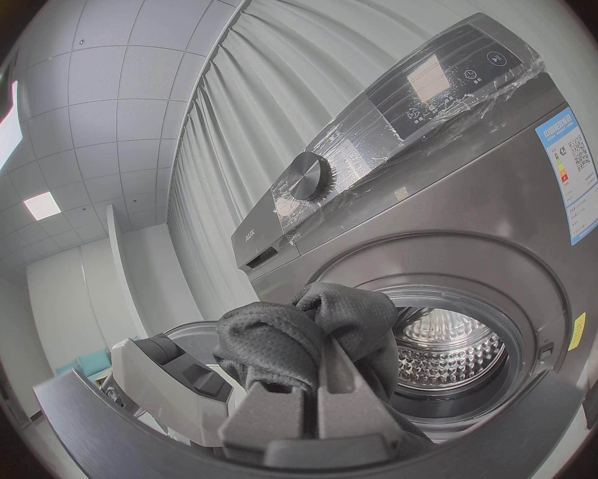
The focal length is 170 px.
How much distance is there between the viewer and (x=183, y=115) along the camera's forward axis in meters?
1.695

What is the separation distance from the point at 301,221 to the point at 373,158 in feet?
0.395

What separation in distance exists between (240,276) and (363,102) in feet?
5.192

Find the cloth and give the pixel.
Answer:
(285, 339)

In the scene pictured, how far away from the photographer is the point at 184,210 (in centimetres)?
240.4

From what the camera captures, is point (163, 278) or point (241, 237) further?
point (163, 278)

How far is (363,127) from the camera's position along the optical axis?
150 mm

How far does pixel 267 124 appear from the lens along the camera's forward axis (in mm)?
895

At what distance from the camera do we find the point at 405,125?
0.120 meters

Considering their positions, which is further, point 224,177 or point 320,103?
point 224,177

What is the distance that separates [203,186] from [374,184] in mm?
1920

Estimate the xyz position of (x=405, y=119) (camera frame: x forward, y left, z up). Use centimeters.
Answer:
(11.9, -9.6, 10.9)

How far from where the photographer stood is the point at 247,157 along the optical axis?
42.00 inches

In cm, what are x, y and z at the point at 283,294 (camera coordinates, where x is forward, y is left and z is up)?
(32.8, 3.0, -10.8)

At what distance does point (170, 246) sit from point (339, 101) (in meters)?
4.502

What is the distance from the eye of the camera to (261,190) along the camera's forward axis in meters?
1.051

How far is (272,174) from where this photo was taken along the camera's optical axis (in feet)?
3.137

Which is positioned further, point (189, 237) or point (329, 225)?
point (189, 237)
